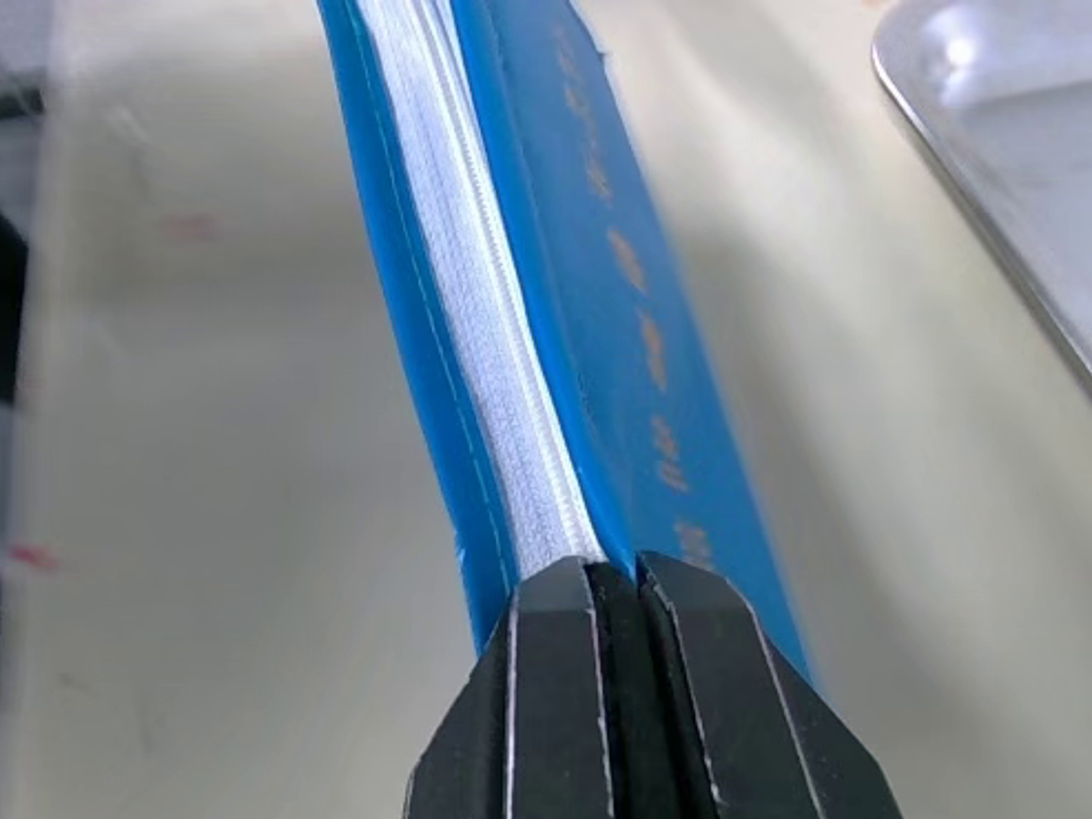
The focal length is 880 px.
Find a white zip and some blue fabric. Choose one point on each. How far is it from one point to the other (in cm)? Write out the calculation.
White zip: pixel (419, 98), depth: about 12.2 cm
Blue fabric: pixel (395, 231), depth: about 11.9 cm
Offset in the image plane: about 2.0 cm
Depth offset = 12.2 - 11.9 = 0.3 cm
Total distance = sqrt(offset in the image plane^2 + depth offset^2) = sqrt(2.0^2 + 0.3^2) = 2.0 cm
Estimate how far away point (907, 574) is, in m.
0.185
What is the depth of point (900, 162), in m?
0.251
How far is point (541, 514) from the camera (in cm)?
10.0
